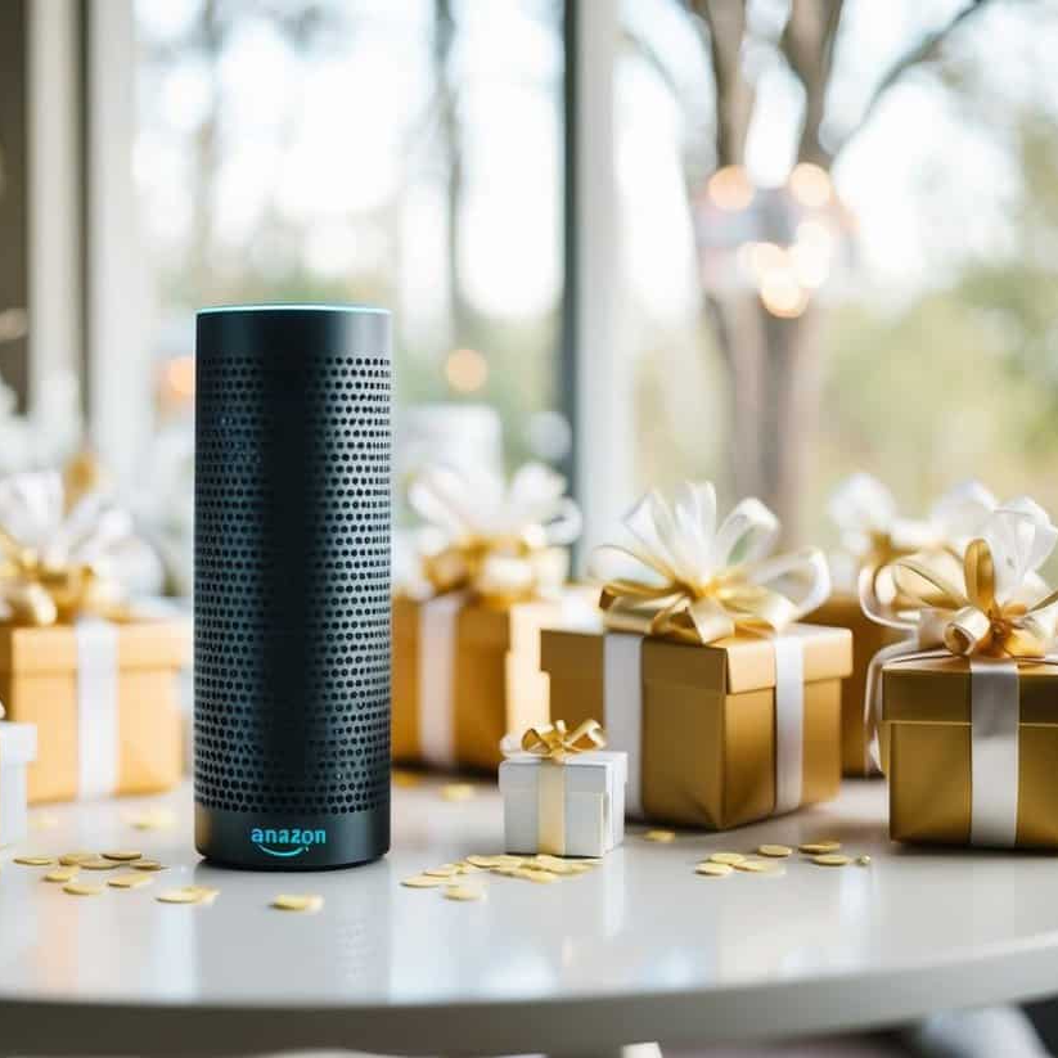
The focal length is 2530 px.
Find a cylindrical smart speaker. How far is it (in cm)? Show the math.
Position in the image: (291, 584)
Edges: (291, 865), (295, 306)
Size in the image = sqrt((295 - 291)^2 + (865 - 306)^2) = 559 px
Physical size ≈ 22.7 cm
Distance from the camera = focal length * physical size / size in the image = 2530 * 22.7 / 559 = 102.7 cm
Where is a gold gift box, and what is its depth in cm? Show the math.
Position in the image: (710, 720)
Edges: (553, 689), (837, 742)
Size in the image = sqrt((837 - 553)^2 + (742 - 689)^2) = 289 px
Physical size ≈ 12.7 cm
Distance from the camera = focal length * physical size / size in the image = 2530 * 12.7 / 289 = 111.2 cm
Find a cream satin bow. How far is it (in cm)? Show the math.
Position in the image: (706, 570)
Edges: (588, 563), (829, 579)
Size in the image = sqrt((829 - 588)^2 + (579 - 563)^2) = 242 px
Physical size ≈ 10.8 cm
Distance from the camera = focal length * physical size / size in the image = 2530 * 10.8 / 242 = 112.9 cm
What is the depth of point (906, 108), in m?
1.896
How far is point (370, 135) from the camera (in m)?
2.281
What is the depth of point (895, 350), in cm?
196.3
